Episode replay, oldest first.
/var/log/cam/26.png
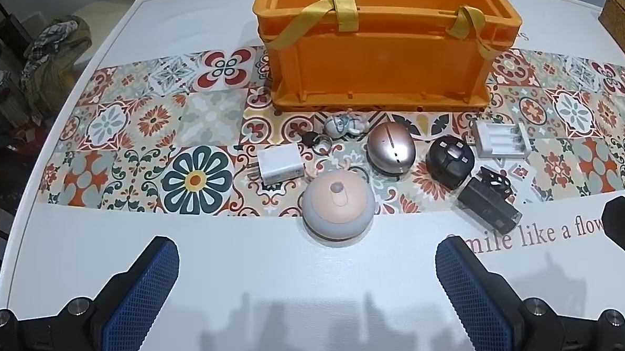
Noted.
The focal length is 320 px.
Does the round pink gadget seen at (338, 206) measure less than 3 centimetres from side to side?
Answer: no
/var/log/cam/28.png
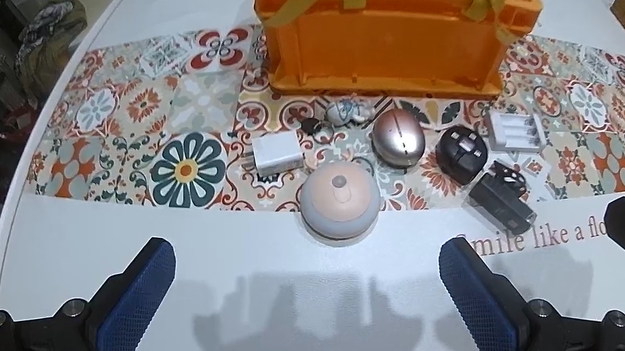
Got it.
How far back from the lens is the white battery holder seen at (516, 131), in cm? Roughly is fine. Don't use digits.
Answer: thirty-two centimetres
